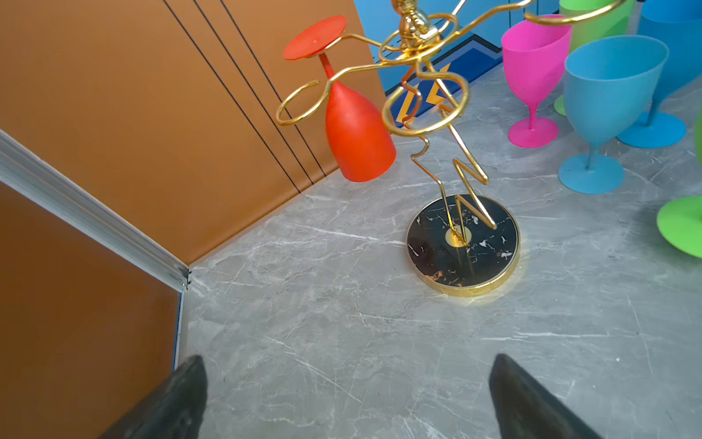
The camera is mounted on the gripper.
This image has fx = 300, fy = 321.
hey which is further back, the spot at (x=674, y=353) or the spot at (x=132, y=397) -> spot at (x=132, y=397)
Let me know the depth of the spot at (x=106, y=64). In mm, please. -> 451
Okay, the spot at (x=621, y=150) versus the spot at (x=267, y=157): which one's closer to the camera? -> spot at (x=621, y=150)
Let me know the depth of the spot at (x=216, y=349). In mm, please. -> 516
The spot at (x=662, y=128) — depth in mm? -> 418
